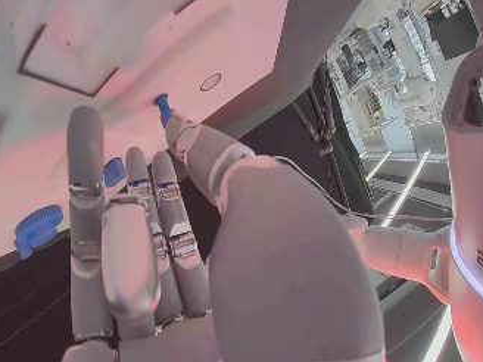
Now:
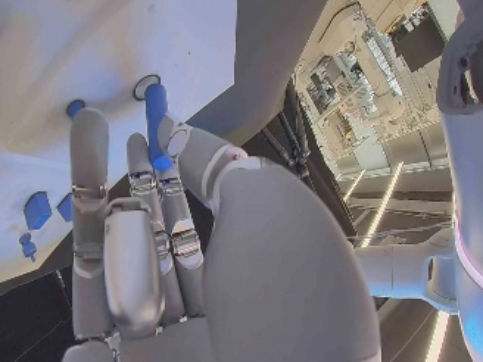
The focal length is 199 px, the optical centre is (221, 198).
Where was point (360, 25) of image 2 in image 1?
[395, 2]
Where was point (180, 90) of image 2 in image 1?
[232, 80]
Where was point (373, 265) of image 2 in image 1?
[383, 245]
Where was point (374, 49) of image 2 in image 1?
[409, 29]
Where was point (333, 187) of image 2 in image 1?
[356, 166]
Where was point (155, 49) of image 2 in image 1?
[221, 56]
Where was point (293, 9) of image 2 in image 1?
[329, 15]
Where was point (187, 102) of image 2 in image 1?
[235, 88]
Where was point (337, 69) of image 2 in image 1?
[370, 44]
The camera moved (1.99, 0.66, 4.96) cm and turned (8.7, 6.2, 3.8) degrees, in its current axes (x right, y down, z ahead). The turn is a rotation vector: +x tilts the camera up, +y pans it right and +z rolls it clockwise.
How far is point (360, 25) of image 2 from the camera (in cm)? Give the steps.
Match in image 1: (395, 2)
Lens distortion: too large to triangulate
Estimated depth: about 168.3 cm
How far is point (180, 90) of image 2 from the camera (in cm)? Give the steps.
Match in image 1: (232, 80)
Lens distortion: too large to triangulate
Estimated depth: about 16.6 cm
